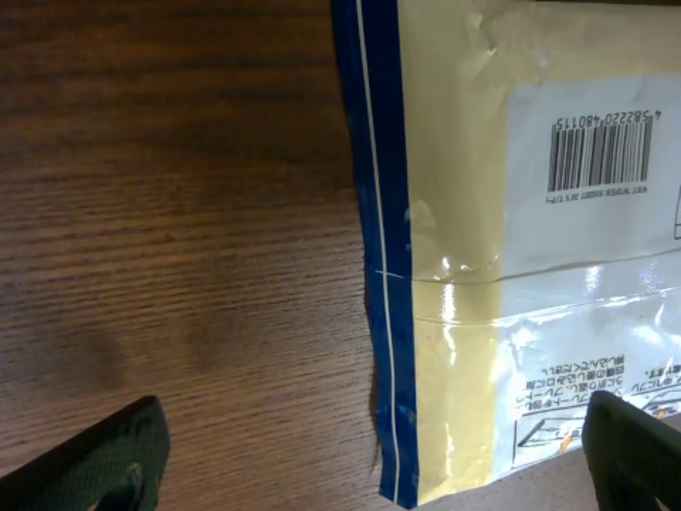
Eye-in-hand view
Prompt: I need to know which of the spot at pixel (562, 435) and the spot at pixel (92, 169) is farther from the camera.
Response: The spot at pixel (562, 435), it's more distant.

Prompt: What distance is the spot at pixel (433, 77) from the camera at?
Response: Estimated at 8.8cm.

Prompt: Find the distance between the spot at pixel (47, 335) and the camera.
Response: Somewhere near 9.9cm.

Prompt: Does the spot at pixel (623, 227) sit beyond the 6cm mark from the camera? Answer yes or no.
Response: Yes

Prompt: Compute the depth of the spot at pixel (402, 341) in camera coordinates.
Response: It's roughly 11.5cm from the lens.

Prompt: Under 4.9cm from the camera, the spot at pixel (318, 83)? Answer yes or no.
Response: No

